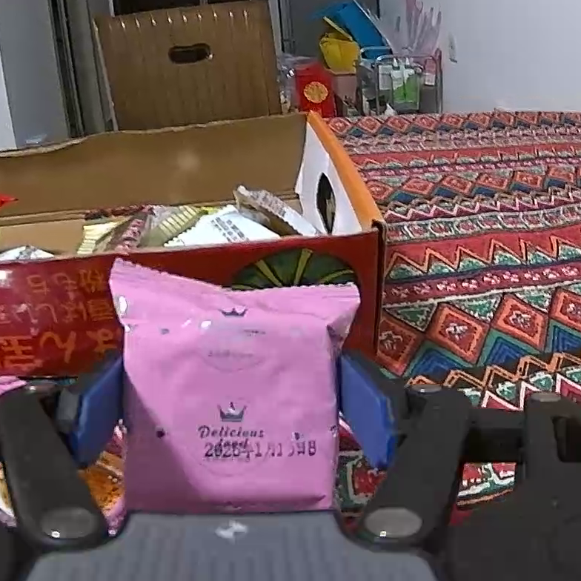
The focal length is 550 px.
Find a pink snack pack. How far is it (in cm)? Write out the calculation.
Pixel: (230, 376)
Endpoints: (125, 385), (337, 408)
Size in pixels = √((337 − 125)² + (408 − 385)²) = 213 px
Real size ≈ 4.9 cm
Distance = focal length × real size / size in pixels = 550 × 4.9 / 213 = 12.7 cm
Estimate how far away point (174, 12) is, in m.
1.172
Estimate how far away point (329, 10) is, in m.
2.607
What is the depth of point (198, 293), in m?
0.139
